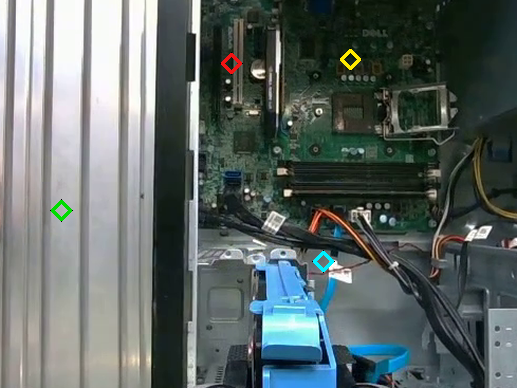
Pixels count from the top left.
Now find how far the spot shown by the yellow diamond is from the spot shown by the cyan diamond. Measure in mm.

Around 207 mm

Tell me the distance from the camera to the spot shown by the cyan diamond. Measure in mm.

Around 369 mm

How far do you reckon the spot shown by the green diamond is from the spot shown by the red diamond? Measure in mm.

Around 231 mm

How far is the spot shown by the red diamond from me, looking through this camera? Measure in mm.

Around 421 mm

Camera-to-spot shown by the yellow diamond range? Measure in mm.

Around 427 mm

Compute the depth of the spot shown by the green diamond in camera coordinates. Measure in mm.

Around 431 mm

